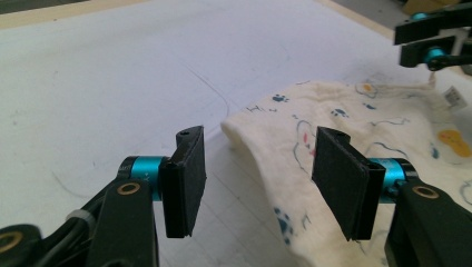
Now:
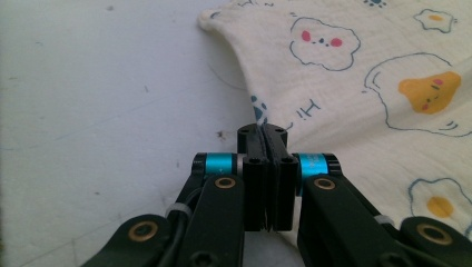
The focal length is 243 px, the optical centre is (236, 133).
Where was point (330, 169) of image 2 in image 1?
on the gripper
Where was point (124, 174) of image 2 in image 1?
out of view
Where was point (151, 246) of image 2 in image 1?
on the gripper
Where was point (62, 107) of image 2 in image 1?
out of view
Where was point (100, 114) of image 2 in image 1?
out of view
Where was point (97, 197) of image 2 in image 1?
out of view
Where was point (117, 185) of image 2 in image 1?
out of view
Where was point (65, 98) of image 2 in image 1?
out of view
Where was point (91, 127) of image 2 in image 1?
out of view
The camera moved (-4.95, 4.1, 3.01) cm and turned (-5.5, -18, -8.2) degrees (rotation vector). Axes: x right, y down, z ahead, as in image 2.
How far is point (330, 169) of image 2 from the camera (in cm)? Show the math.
Same point in image 1: it moves with the camera, so can't triangulate
Depth by eye ≈ 8.2 cm
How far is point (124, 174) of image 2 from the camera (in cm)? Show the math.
Same point in image 1: out of view, so can't triangulate
Depth by eye ≈ 11.9 cm
